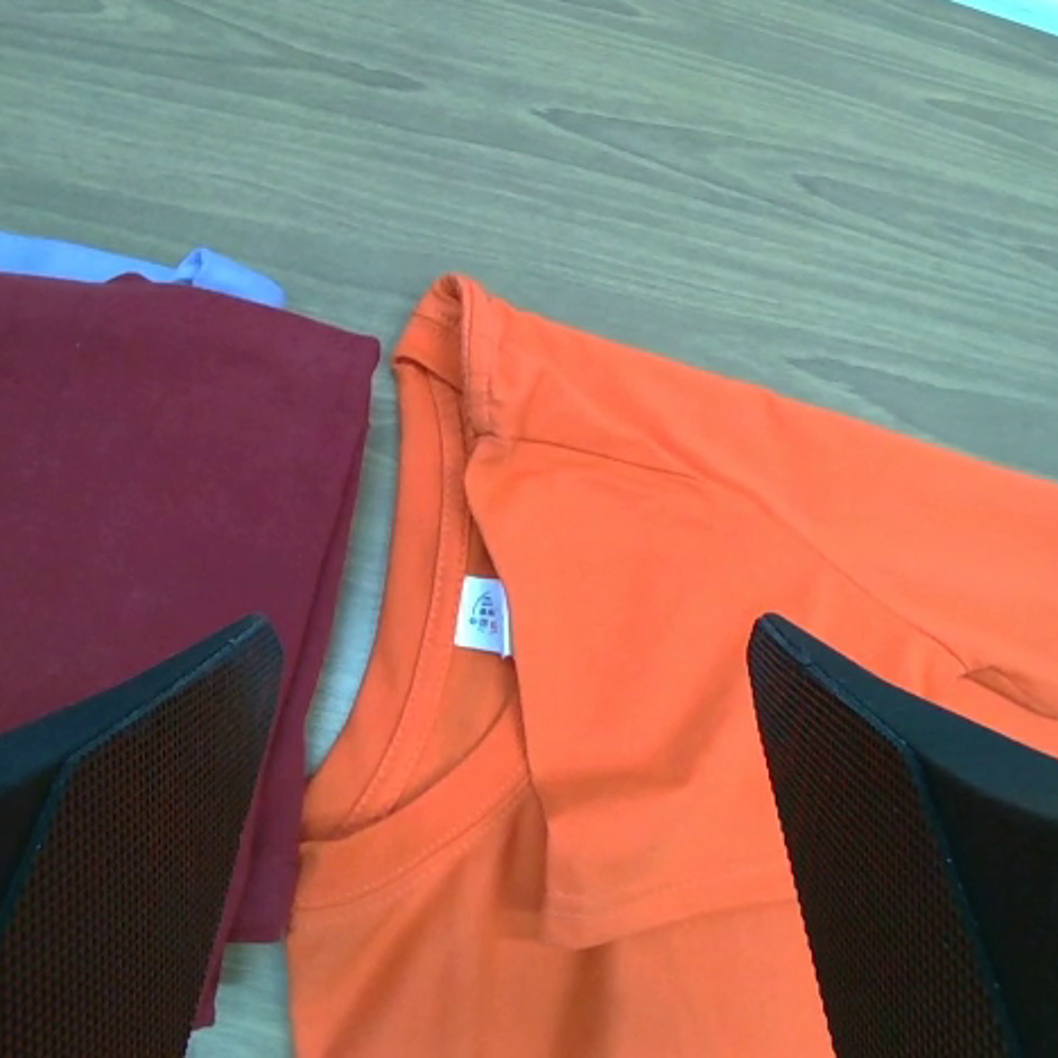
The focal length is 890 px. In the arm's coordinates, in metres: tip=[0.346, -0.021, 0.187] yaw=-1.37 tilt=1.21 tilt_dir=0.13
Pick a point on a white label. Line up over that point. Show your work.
White label: at (482, 622)
Going straight down, the gripper lands at: (444, 733)
Gap right in the image ≈ 0.012 m
Gap up in the image ≈ 0.038 m
Image right, in the arm's axes = (cos(yaw), sin(yaw)) = (cos(-1.37), sin(-1.37)) = (0.199, -0.980)
Image up, in the arm's axes = (-sin(yaw), cos(yaw)) = (0.980, 0.199)
Move = gap right · image right + gap up · image up = 0.012 · (0.199, -0.980) + 0.038 · (0.980, 0.199) = (0.040, -0.004) m
Target = tip + move = (0.346, -0.021) + (0.040, -0.004) = (0.386, -0.025) m
Length of the move = √(0.040² + (-0.004)²) = 0.040 m
Lined up before moving (within 0.02 m)? 0.040 ≥ 0.02, so no
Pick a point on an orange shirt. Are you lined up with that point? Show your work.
Orange shirt: at (543, 855)
Going straight down, the gripper lands at: (444, 733)
Gap right in the image ≈ 0.032 m
Gap up in the image ≈ -0.039 m
Image right, in the arm's axes = (cos(yaw), sin(yaw)) = (cos(-1.37), sin(-1.37)) = (0.199, -0.980)
Image up, in the arm's axes = (-sin(yaw), cos(yaw)) = (0.980, 0.199)
Move = gap right · image right + gap up · image up = 0.032 · (0.199, -0.980) + (-0.039) · (0.980, 0.199) = (-0.032, -0.039) m
Target = tip + move = (0.346, -0.021) + (-0.032, -0.039) = (0.314, -0.060) m
Length of the move = √((-0.032)² + (-0.039)²) = 0.050 m
Lined up (within 0.02 m)? 0.050 ≥ 0.02, so no
